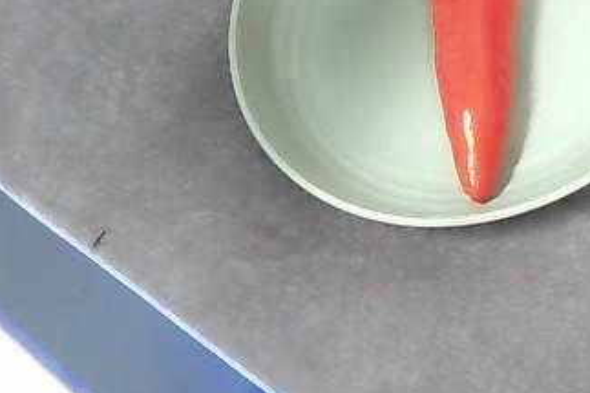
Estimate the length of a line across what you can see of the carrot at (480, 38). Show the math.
Actual size ≈ 3.1 cm
Edge pixels: (435, 38), (514, 38)
Size in pixels = 514 - 435 = 79 px
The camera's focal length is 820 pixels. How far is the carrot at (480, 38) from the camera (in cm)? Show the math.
Distance = focal length · actual size / size in pixels = 820 · 3.1 / 79 = 32.2 cm
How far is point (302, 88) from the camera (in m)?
0.359
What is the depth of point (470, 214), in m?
0.303
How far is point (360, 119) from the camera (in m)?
0.346
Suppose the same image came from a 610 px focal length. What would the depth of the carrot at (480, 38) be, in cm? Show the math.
Distance = focal length · actual size / size in pixels = 610 · 3.1 / 79 = 23.9 cm
